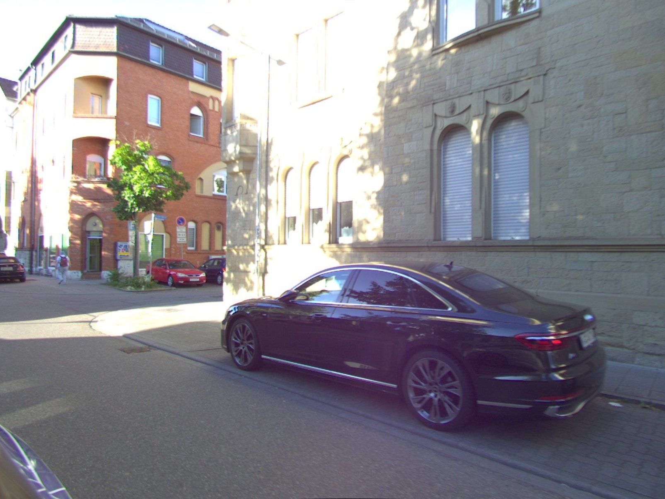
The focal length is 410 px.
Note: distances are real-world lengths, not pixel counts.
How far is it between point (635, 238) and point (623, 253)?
0.84 ft

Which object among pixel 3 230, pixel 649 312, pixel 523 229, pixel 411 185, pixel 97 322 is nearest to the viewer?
pixel 649 312

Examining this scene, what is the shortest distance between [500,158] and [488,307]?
4.28 meters

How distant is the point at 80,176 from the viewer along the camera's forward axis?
25.4 m

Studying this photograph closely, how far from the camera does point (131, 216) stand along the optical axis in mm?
21392

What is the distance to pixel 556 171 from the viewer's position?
619cm

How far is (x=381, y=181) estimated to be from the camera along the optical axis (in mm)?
9019

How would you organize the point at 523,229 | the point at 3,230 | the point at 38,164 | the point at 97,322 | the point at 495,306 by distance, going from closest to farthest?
1. the point at 495,306
2. the point at 523,229
3. the point at 97,322
4. the point at 38,164
5. the point at 3,230

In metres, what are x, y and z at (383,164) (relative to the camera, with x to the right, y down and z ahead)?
(1.13, -1.78, 8.97)

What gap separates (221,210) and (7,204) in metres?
21.1

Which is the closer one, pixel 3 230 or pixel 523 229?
pixel 523 229

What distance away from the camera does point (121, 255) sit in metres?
24.9

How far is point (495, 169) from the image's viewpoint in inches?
281

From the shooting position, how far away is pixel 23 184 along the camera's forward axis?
33416mm

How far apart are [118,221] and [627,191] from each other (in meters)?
21.5

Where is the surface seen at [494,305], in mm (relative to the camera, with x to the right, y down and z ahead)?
(1483, 491, 3711)

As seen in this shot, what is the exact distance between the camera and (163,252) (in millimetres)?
27217

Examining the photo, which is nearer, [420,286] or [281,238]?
[420,286]

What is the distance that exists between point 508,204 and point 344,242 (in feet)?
13.6

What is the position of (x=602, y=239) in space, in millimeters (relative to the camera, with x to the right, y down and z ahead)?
(3863, -133, 5752)

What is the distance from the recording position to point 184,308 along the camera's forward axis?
12715 millimetres

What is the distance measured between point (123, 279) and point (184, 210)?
19.0ft

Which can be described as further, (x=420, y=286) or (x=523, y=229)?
(x=523, y=229)
